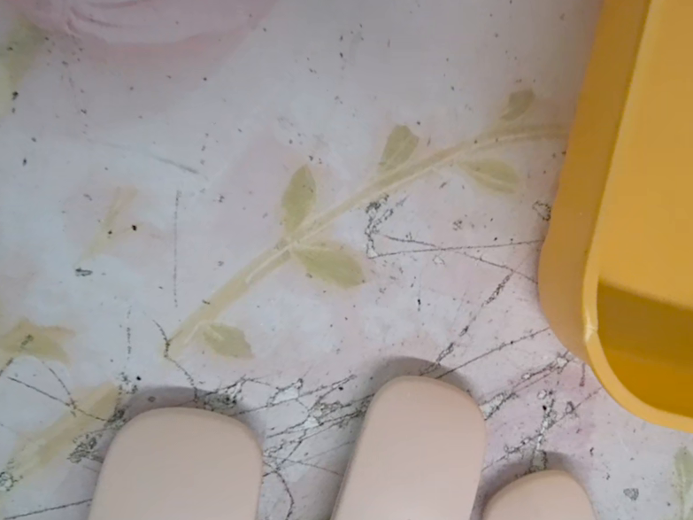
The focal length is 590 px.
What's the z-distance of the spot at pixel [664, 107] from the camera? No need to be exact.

26cm

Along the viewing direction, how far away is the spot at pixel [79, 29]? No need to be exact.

23cm

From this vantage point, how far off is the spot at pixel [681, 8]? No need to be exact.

26cm

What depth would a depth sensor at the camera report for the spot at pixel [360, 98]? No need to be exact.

25cm

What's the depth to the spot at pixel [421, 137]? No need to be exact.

25cm

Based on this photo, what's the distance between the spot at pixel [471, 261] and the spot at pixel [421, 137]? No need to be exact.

5cm

